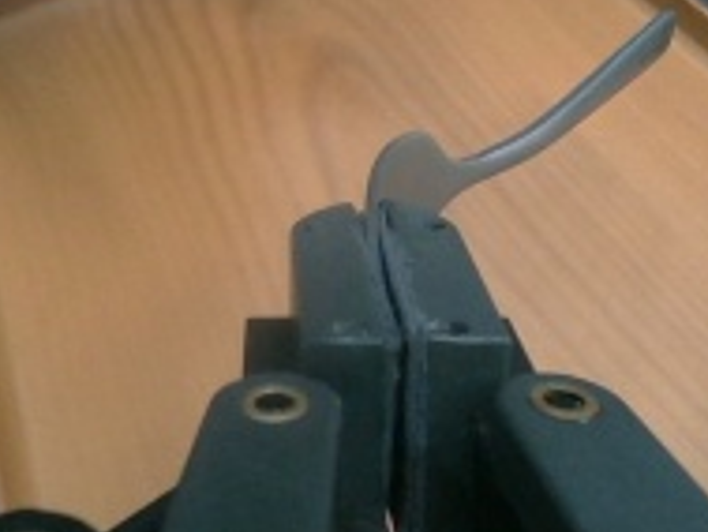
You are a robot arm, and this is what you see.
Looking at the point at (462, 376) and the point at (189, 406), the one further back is the point at (189, 406).
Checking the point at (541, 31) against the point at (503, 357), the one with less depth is the point at (503, 357).
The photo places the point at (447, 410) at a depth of 83 millimetres.
